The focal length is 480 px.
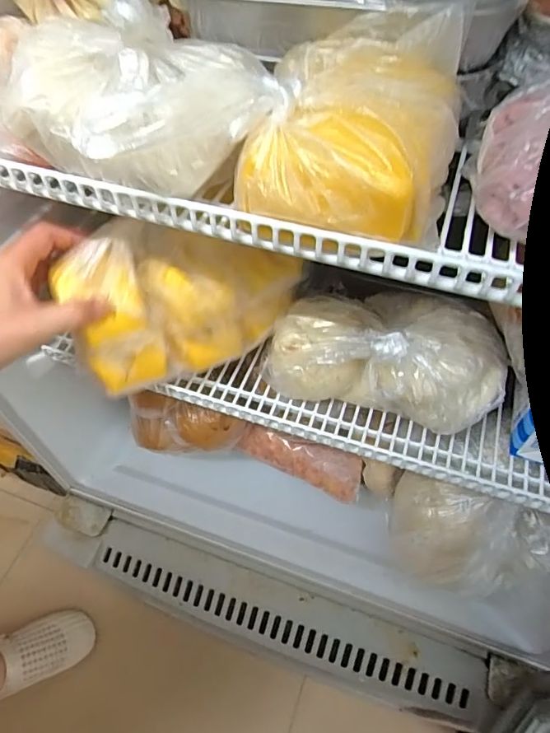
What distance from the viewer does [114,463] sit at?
0.641 m

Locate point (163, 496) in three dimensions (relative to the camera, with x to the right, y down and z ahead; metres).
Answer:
(-0.146, 0.170, 0.623)

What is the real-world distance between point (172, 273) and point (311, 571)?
39.6 centimetres

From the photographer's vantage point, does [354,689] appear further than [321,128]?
Yes

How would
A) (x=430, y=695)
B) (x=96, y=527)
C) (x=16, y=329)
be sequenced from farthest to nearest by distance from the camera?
(x=96, y=527) > (x=430, y=695) > (x=16, y=329)

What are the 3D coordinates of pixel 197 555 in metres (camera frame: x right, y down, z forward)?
(-0.102, 0.247, 0.623)

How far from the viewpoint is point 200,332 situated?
1.281ft

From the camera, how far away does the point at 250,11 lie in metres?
0.263

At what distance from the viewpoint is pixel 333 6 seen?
245 millimetres

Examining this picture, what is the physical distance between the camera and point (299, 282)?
424 mm

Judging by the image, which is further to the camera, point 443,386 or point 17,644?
point 17,644

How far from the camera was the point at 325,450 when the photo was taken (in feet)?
1.809

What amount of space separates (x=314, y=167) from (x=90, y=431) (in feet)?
1.768

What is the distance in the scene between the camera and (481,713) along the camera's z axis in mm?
523

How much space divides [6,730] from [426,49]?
1179mm

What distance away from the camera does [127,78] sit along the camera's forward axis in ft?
0.719

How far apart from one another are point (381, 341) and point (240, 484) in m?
0.369

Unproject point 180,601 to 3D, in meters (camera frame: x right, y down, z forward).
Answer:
(-0.121, 0.303, 0.613)

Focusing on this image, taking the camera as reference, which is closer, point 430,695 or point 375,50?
point 375,50

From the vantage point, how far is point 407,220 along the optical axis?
22.4 centimetres

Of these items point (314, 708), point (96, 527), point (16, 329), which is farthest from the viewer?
point (314, 708)

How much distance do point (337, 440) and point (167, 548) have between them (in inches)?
13.86

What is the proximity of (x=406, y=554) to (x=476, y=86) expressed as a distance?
0.427 metres
